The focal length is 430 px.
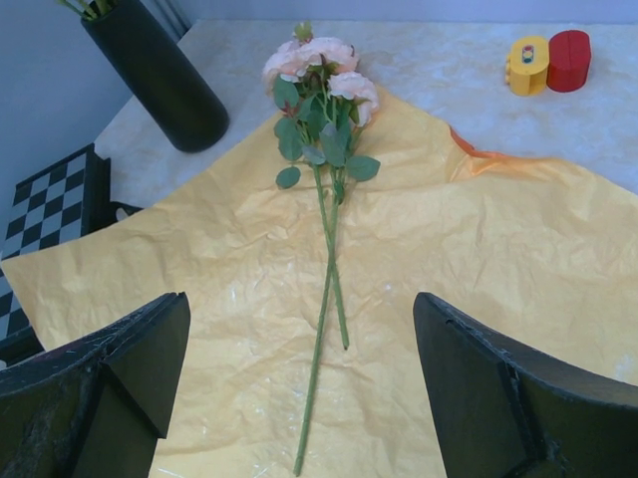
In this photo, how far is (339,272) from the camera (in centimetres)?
45.1

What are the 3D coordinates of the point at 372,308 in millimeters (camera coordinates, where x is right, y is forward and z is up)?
(51, 418, -67)

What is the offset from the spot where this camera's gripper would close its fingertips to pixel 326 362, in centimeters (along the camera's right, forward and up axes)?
(1.4, 25.7, -9.6)

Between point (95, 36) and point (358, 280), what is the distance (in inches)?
16.37

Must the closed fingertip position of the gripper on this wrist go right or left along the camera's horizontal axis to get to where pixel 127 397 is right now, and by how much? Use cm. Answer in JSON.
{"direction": "left", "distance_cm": 3.6}

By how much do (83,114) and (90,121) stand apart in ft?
0.063

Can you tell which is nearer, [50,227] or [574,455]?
[574,455]

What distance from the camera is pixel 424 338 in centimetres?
13.7

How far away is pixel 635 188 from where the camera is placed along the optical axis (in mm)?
395

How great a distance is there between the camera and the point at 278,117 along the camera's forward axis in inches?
24.00

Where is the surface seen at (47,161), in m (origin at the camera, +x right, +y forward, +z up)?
(-0.488, 0.757, 0.139)

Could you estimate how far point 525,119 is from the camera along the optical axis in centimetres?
47.5

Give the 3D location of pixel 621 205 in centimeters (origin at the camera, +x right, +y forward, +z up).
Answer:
(26.2, 37.5, 2.9)

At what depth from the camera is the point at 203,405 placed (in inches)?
16.60

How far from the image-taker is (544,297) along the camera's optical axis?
37.1 cm

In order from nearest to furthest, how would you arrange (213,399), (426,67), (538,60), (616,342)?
(616,342)
(213,399)
(538,60)
(426,67)

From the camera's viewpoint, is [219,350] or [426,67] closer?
[219,350]

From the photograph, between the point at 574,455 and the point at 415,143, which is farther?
the point at 415,143

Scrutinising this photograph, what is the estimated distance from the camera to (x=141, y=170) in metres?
0.664

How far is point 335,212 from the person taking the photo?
47.7cm

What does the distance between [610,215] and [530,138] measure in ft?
0.403

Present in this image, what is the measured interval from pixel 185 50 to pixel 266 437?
72.3cm

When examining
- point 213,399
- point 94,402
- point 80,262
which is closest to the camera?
point 94,402

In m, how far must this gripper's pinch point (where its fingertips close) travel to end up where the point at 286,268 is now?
0.323

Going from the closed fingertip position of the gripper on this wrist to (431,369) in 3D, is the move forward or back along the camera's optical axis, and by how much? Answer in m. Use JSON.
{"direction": "back", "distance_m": 0.020}

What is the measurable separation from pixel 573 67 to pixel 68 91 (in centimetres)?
77.8
